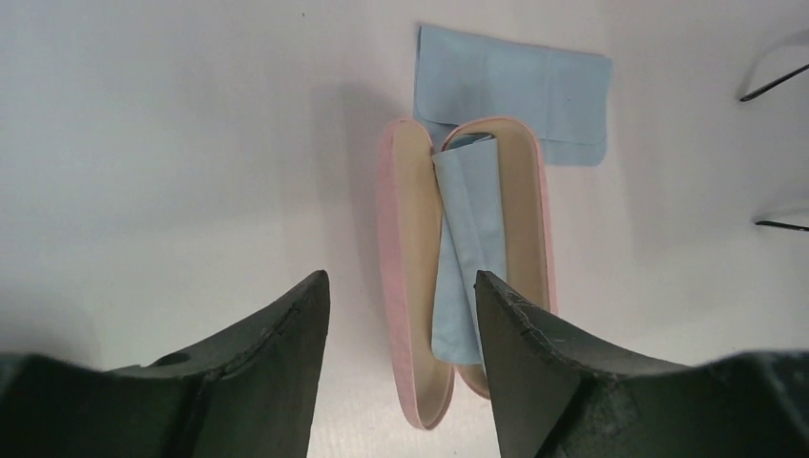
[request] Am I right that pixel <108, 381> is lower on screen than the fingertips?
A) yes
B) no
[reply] A)
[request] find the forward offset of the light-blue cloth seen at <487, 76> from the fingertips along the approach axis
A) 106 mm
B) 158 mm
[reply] B)
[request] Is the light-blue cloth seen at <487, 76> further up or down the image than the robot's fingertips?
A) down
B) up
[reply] B)
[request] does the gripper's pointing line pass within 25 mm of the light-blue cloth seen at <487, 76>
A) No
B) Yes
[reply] A)
